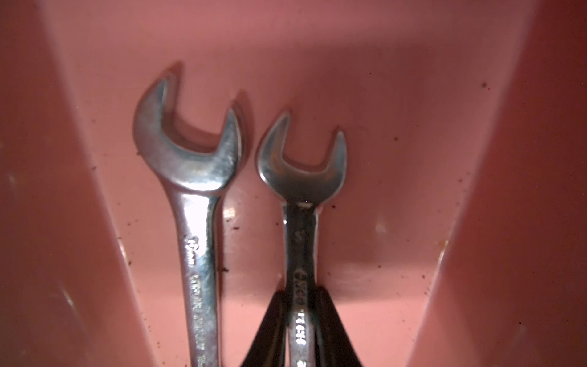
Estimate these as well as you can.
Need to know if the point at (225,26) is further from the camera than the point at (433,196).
No.
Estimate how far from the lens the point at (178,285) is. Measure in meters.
The depth is 0.093 meters.
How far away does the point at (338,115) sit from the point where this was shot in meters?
Approximately 0.066 meters.
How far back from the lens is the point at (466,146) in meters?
The depth is 0.069 meters.
